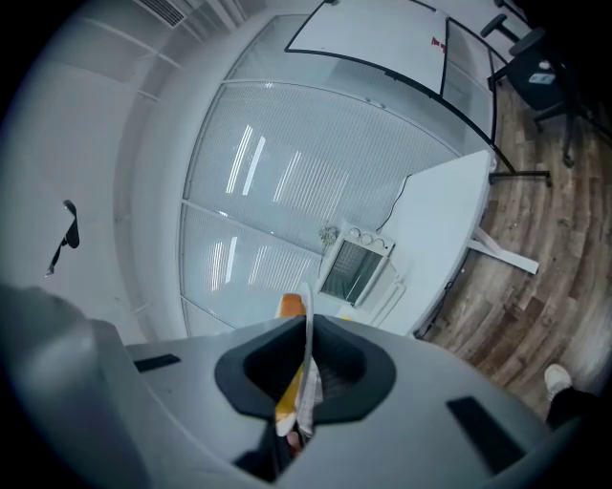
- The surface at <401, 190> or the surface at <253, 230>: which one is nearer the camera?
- The surface at <401, 190>.
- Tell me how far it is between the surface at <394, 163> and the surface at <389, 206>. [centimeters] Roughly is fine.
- 28 centimeters.
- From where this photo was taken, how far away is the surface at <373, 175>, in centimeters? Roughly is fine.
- 80 centimeters.
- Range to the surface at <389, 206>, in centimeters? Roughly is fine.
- 83 centimeters.
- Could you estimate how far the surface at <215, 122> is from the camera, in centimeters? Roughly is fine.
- 85 centimeters.
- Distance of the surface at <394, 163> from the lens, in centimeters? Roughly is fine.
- 76 centimeters.
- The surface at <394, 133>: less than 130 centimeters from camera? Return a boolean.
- True
